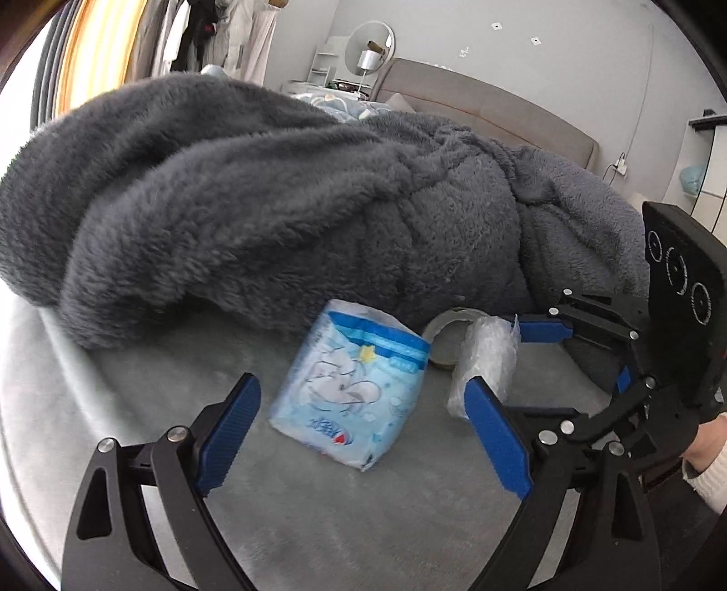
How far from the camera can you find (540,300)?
11.21 inches

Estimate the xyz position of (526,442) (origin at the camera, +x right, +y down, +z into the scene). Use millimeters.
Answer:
(50, 43, 67)

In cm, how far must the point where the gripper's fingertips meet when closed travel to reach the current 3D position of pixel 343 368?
1.3

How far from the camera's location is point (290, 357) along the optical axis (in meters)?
0.172

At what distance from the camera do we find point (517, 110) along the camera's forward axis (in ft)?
4.103

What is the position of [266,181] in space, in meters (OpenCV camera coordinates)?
(-0.042, -0.052, 0.109)

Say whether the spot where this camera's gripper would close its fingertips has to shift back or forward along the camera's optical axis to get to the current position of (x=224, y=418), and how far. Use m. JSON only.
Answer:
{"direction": "back", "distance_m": 0.053}

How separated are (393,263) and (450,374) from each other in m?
0.097

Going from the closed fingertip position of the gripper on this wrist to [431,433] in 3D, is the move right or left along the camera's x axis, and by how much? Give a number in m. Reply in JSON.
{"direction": "right", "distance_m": 0.042}

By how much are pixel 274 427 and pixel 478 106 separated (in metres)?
1.923

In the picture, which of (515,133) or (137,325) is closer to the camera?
(137,325)

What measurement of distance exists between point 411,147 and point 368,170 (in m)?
0.171

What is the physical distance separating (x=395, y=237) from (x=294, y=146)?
0.081m

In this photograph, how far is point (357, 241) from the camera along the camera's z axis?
0.472 ft

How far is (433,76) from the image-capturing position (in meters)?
1.397

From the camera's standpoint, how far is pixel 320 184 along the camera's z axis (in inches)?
5.03

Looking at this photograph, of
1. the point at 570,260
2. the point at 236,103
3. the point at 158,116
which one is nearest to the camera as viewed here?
the point at 158,116

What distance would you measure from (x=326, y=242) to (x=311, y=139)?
0.081 metres

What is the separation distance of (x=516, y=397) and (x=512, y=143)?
5.546ft

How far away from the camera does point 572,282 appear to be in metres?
0.233

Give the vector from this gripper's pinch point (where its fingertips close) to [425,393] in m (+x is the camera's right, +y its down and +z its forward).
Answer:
(0.043, 0.026, 0.046)

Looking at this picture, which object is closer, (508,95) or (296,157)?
(296,157)

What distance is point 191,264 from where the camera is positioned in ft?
0.291

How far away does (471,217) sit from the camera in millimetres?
198

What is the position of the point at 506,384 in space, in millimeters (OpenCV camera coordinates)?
(77, 45, 131)

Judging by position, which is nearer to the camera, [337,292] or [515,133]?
[337,292]

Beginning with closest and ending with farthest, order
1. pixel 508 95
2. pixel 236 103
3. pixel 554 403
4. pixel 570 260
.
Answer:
pixel 236 103 → pixel 554 403 → pixel 570 260 → pixel 508 95
